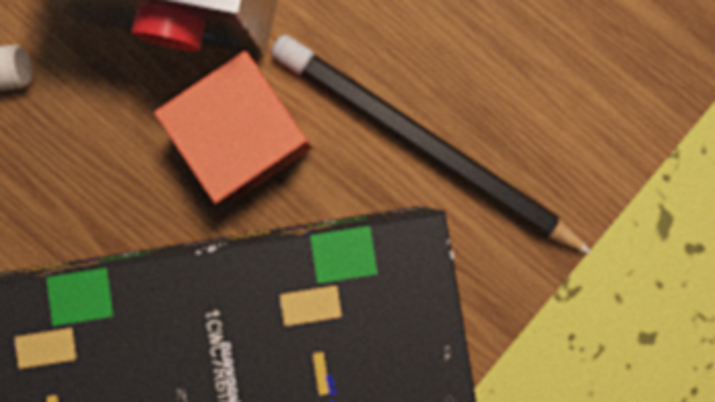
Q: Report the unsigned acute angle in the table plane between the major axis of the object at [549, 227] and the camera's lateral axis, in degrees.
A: About 34 deg
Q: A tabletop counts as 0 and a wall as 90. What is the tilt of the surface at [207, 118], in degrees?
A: About 0 deg
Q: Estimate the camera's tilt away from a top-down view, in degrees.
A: About 1 deg
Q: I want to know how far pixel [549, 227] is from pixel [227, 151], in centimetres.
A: About 12 centimeters
